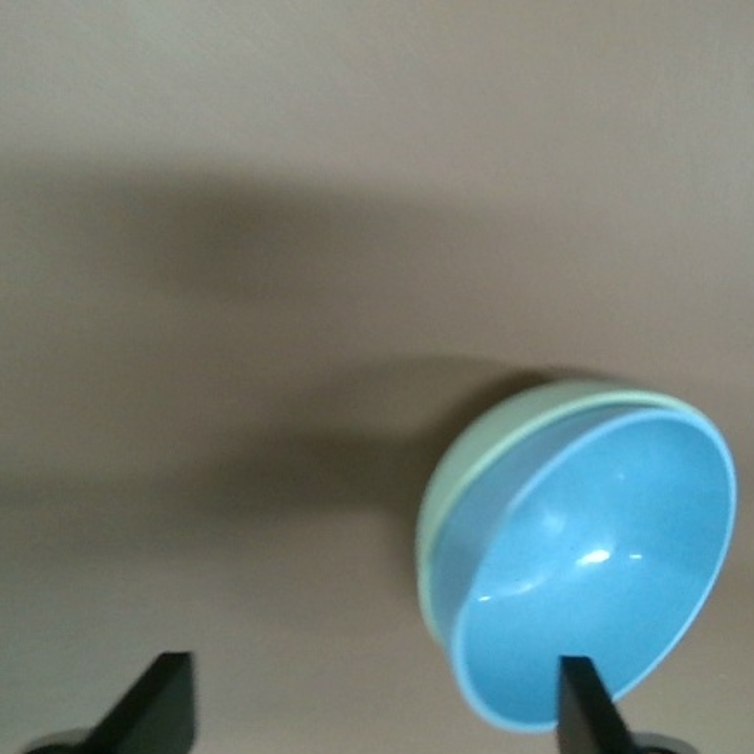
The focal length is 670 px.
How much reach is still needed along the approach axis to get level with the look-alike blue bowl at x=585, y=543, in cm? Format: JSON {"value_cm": 14.5}
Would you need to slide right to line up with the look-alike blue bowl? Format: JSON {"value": true}
